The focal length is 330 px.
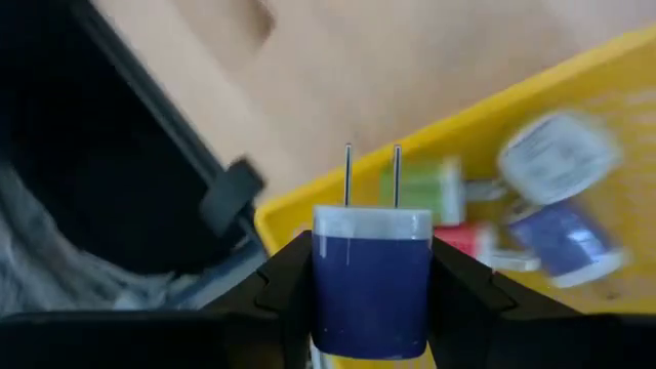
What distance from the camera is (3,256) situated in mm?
458

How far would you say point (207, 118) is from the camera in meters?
0.234

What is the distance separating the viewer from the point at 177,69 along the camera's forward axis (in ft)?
0.759

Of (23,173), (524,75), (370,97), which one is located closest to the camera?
(524,75)

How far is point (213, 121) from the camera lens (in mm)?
233

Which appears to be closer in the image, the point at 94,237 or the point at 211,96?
the point at 211,96

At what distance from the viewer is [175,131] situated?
0.243 meters

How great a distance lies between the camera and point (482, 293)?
0.210 ft

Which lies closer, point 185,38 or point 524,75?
point 524,75

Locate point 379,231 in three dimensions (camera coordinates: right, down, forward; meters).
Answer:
(0.011, 0.010, 0.076)

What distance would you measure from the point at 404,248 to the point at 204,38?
0.666 feet

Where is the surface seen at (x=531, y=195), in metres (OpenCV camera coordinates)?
(0.079, 0.003, 0.130)

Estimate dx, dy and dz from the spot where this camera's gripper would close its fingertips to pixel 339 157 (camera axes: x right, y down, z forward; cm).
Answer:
(-0.4, -3.6, 9.5)

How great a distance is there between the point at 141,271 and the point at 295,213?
421mm

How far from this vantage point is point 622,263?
0.512 feet

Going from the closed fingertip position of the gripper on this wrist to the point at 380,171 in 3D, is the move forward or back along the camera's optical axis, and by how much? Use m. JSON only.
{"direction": "forward", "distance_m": 0.046}

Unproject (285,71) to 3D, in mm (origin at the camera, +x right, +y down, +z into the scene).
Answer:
(-27, -70, 200)

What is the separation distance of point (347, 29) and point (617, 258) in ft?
0.533

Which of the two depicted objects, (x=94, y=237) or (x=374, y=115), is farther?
(x=94, y=237)

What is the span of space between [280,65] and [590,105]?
16.0 cm

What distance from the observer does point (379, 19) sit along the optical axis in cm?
17.1

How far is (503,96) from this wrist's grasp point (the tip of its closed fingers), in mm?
72

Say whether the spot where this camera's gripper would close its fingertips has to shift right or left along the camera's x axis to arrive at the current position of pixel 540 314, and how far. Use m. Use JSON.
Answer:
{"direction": "right", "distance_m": 0.026}

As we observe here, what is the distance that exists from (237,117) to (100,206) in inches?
13.69

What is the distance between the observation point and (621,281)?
0.523ft

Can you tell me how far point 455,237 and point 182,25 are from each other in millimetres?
212

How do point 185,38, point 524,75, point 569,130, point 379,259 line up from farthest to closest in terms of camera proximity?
point 185,38 → point 524,75 → point 569,130 → point 379,259
